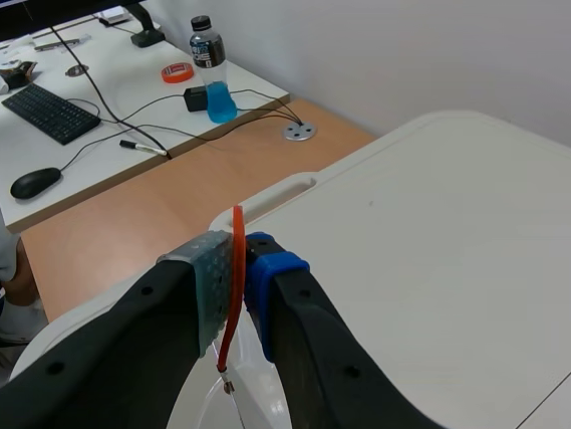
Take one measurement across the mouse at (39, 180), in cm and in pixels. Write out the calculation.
Real size ≈ 10.7 cm
Edges: (12, 194), (60, 170)
Size in pixels = √((60 - 12)² + (194 - 170)²) = 54 px
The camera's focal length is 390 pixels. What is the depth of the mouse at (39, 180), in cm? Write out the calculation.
Depth = focal length · real size / size in pixels = 390 · 10.7 / 54 = 77.3 cm
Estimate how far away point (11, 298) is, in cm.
113.0
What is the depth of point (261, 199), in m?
0.41
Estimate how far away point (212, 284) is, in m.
0.11
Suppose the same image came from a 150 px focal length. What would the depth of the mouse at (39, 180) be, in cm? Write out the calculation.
Depth = focal length · real size / size in pixels = 150 · 10.7 / 54 = 29.7 cm
